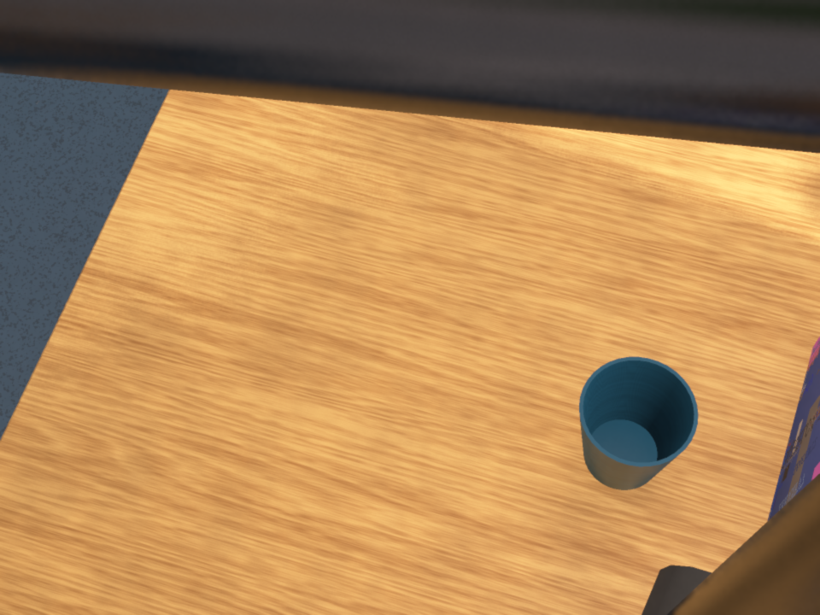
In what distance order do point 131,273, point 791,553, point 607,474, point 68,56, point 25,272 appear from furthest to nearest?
point 25,272, point 131,273, point 607,474, point 791,553, point 68,56

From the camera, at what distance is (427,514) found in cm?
99.7

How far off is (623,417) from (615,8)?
76.2 centimetres

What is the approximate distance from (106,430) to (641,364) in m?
0.43

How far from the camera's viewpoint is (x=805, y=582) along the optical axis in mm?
531

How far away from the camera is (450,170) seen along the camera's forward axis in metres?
1.14

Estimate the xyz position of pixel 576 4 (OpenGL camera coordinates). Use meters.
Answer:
(0.038, 0.070, -0.293)

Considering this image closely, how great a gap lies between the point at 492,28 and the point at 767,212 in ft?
2.84

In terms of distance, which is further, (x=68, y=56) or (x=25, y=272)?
(x=25, y=272)

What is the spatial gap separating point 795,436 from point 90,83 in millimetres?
1396

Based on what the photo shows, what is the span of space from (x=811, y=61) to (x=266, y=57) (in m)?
0.15

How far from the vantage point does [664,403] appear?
982 millimetres

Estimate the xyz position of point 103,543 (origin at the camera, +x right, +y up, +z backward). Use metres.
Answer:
(-0.237, -0.183, -0.989)

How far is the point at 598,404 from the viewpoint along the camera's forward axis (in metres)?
0.99

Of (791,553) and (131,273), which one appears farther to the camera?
(131,273)

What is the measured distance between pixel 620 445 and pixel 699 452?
0.06 meters

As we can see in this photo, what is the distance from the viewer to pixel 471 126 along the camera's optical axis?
1165mm

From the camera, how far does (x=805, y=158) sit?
1145 mm

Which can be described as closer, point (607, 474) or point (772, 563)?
point (772, 563)

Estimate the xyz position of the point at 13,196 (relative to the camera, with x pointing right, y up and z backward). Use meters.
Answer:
(-0.603, 0.169, -1.939)

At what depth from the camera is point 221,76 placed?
14.23 inches

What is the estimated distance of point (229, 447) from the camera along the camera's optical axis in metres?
1.02

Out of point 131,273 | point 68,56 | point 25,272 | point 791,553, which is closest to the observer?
point 68,56
